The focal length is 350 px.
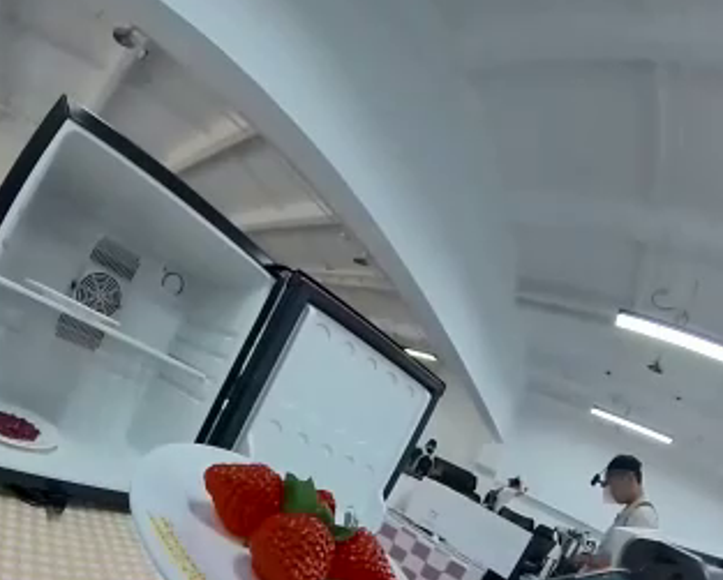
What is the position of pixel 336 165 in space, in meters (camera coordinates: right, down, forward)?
(-0.110, -0.641, 1.879)

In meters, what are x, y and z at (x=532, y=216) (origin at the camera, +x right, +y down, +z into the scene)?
(1.650, -0.760, 3.581)

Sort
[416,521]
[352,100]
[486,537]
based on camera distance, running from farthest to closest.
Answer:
1. [352,100]
2. [416,521]
3. [486,537]

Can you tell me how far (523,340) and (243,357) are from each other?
508.7 centimetres

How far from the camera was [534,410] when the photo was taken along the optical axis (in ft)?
17.582

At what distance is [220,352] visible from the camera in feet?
1.766

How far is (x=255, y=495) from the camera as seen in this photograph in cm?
10.5

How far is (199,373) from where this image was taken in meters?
0.511

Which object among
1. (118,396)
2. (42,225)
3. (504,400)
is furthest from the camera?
(504,400)

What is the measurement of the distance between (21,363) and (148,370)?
248 mm

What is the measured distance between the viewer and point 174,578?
0.213 feet

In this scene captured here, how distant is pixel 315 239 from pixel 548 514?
16.404ft

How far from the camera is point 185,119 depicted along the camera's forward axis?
360.1 centimetres

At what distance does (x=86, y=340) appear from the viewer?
0.493m

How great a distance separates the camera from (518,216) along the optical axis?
367.9 centimetres

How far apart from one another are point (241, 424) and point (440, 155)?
264.3 centimetres

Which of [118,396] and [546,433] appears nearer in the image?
[118,396]

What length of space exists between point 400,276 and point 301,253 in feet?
8.468

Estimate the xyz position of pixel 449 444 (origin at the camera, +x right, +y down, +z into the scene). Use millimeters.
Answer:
(1547, 2416, 5500)

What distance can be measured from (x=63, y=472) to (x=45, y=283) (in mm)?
318

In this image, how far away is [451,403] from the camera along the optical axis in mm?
5830

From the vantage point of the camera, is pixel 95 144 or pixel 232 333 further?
pixel 232 333

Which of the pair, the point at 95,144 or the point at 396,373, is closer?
the point at 95,144
